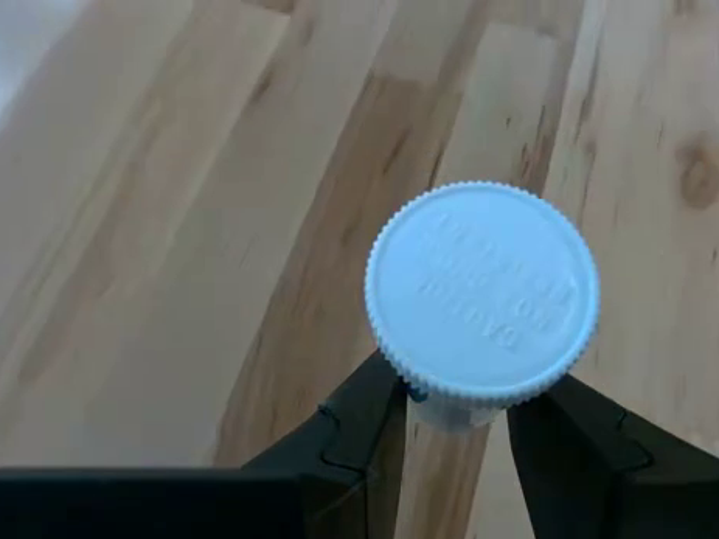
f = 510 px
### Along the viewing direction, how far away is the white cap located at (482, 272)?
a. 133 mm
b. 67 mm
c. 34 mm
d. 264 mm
b

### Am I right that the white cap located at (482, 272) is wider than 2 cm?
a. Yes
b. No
a

